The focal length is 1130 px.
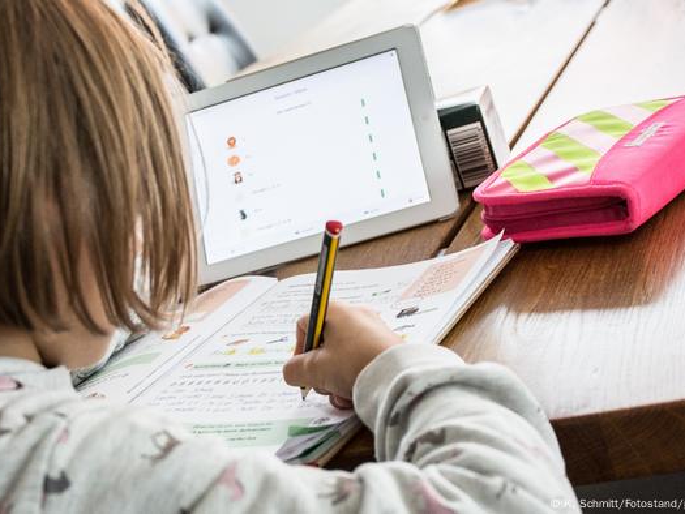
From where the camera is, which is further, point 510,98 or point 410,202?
point 510,98

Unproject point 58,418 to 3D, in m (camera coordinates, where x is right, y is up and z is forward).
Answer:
(-0.14, -0.08, 0.55)

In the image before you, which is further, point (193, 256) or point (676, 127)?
point (676, 127)

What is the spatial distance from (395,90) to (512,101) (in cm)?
40

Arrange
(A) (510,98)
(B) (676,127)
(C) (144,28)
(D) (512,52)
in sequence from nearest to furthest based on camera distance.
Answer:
(C) (144,28), (B) (676,127), (A) (510,98), (D) (512,52)

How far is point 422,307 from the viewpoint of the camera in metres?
0.86

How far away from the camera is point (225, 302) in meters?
1.07

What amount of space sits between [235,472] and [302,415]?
0.70ft

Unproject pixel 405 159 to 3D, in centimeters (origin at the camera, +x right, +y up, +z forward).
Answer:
(6, 10, 114)

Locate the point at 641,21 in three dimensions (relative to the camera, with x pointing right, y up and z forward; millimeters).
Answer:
(457, 360, 1737)

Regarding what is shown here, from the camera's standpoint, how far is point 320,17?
4.57 metres

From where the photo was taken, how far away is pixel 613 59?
5.00 feet

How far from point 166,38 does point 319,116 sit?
1.26 metres

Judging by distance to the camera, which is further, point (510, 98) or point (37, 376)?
point (510, 98)

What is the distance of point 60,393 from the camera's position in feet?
1.93

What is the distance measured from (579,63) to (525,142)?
0.37m

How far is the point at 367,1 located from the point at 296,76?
5.21 ft

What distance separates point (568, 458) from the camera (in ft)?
2.17

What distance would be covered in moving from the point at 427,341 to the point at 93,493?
31 centimetres

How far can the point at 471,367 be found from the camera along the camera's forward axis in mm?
653

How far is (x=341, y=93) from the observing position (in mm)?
1157

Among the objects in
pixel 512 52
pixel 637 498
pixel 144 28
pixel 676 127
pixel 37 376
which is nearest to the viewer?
pixel 37 376

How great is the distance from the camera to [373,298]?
3.10 feet
